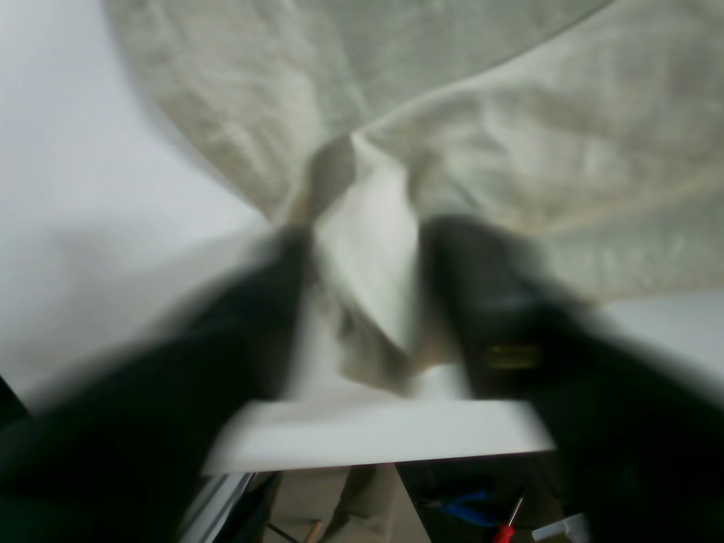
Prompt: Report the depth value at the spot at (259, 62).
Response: 5.4 inches

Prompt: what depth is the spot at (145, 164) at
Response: 7.0 inches

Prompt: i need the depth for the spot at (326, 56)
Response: 4.9 inches

